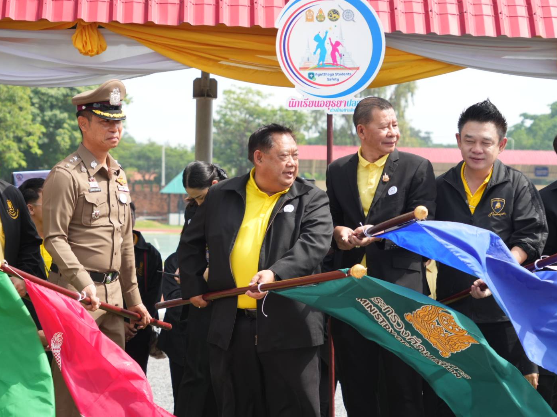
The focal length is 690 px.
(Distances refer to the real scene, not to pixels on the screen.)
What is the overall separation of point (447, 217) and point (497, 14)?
222 centimetres

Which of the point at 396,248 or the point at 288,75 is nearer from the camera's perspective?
the point at 396,248

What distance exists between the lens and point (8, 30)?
5.36 meters

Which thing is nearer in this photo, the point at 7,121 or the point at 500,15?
the point at 500,15

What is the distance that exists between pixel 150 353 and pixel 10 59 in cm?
258

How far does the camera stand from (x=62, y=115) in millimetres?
37130

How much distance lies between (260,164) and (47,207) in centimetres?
120

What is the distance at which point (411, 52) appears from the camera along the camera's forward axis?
17.9ft

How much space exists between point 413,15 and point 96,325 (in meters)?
3.43

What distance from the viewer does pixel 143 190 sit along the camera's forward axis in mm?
55725

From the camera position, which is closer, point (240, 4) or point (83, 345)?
point (83, 345)

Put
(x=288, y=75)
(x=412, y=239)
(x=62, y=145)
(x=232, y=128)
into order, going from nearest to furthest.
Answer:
1. (x=412, y=239)
2. (x=288, y=75)
3. (x=62, y=145)
4. (x=232, y=128)

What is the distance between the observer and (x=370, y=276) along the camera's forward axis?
3829 mm

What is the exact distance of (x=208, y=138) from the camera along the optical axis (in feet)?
21.9

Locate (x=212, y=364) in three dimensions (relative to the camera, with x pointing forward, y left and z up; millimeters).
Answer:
(3808, 362, -857)

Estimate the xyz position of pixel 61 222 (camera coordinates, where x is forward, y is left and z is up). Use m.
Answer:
(3.79, 1.19, -0.08)

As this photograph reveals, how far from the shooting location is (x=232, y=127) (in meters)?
54.3

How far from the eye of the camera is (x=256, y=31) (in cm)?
539

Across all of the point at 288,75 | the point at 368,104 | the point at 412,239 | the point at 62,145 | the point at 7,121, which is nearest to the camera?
the point at 412,239

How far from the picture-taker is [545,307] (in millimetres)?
3229

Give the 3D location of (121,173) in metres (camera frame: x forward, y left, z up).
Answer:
(4.26, 0.97, 0.21)

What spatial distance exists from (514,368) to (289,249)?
4.11 feet

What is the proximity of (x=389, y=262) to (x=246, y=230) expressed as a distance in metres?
0.82
